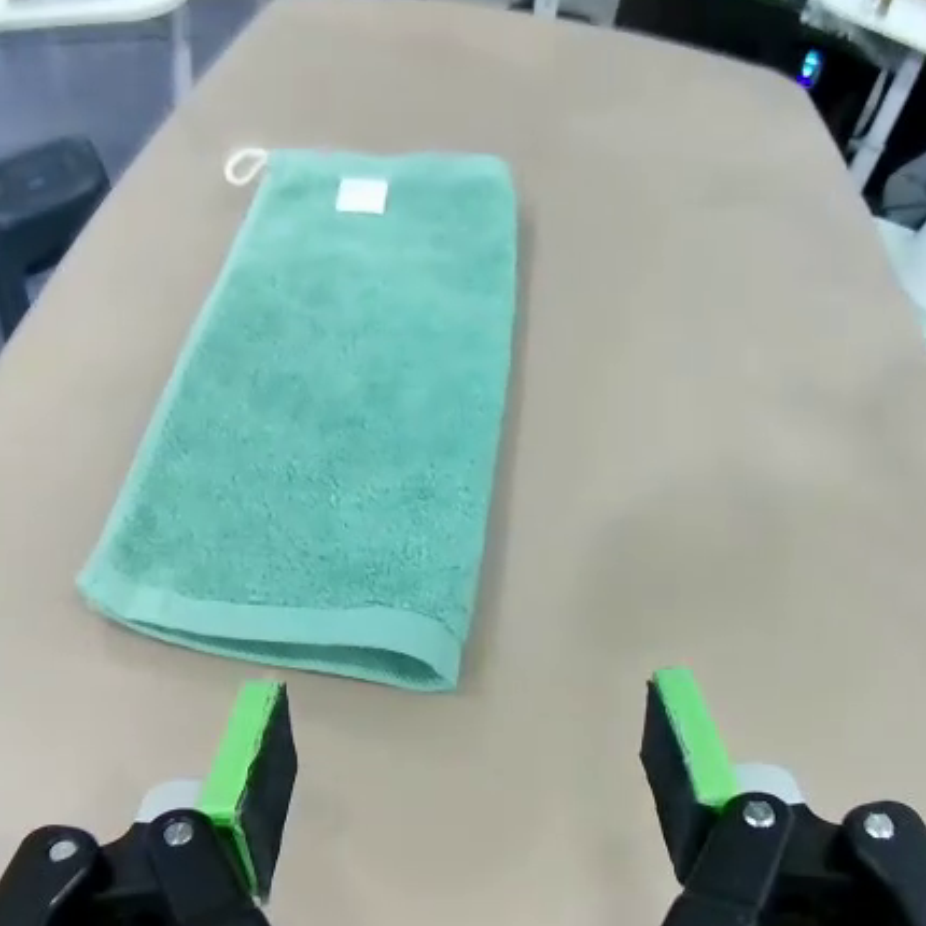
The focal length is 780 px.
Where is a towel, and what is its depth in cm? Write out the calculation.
Position in the image: (321, 405)
Opposite edges: (173, 372), (503, 432)
Size in pixels = √((503 - 173)² + (432 - 372)²) = 335 px
Real size ≈ 17.8 cm
Distance = focal length · real size / size in pixels = 780 · 17.8 / 335 = 41.4 cm
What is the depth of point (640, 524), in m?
0.377
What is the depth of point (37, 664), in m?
0.297
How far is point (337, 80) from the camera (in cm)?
60.3
